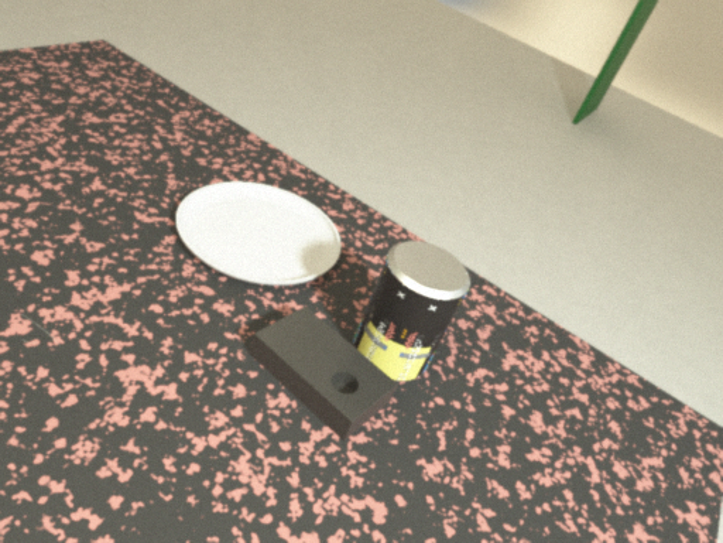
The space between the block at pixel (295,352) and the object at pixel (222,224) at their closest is 4.4cm.
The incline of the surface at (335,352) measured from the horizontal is 0°.
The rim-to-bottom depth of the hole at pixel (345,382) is 1.4cm.
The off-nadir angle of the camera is 54°.
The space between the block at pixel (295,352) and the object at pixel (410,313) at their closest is 1.1cm.
